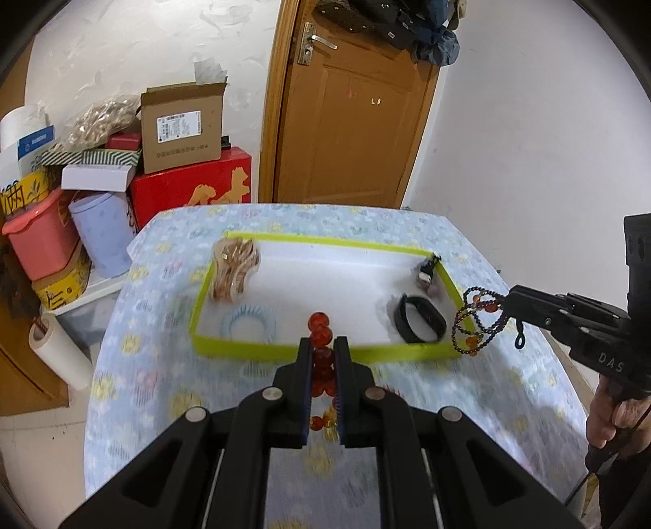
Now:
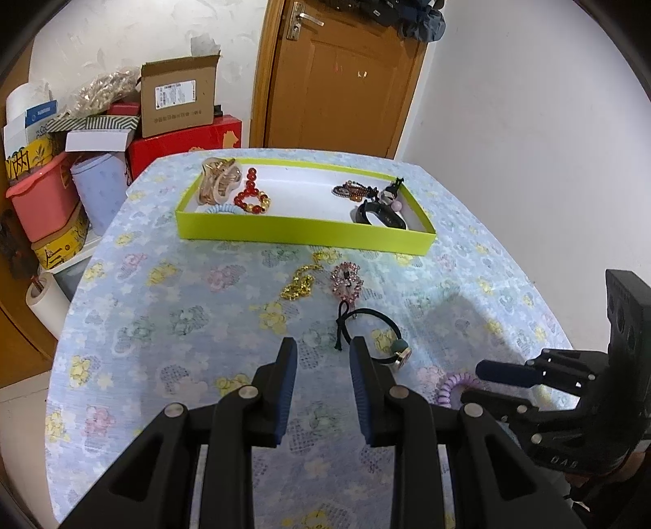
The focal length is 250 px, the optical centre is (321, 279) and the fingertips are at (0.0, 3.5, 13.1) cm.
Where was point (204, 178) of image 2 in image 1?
[218, 269]
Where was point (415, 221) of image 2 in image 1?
[452, 311]
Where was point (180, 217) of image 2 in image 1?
[196, 338]
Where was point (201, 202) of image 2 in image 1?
[214, 299]
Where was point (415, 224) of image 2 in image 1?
[453, 315]
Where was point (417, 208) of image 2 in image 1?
[451, 287]
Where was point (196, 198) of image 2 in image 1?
[210, 297]
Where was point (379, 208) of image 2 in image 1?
[417, 302]
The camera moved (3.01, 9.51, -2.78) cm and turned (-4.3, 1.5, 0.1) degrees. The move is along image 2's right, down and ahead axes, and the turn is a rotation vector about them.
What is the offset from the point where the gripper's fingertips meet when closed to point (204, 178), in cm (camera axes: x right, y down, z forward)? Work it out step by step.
Match in image 1: (218, 269)
Lens distortion: too large to triangulate
Depth ≈ 25.4 cm
Right of the camera ≈ -13.8 cm
Down from the camera ≈ -11.8 cm
From the fingertips = (right, down, depth) − fingertips = (-13.8, -11.8, 25.4) − (0.0, 3.5, 13.1) = (-13.8, -15.3, 12.3) cm
Would closing now pinch that exact spot? no
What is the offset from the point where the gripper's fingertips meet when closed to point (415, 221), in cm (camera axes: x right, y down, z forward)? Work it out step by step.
Match in image 1: (452, 311)
Lens distortion: too large to triangulate
Depth ≈ 29.8 cm
Right of the camera ≈ 11.9 cm
Down from the camera ≈ -7.3 cm
From the fingertips = (right, down, depth) − fingertips = (11.9, -7.3, 29.8) − (0.0, 3.5, 13.1) = (11.9, -10.8, 16.7) cm
Would closing now pinch that exact spot? no
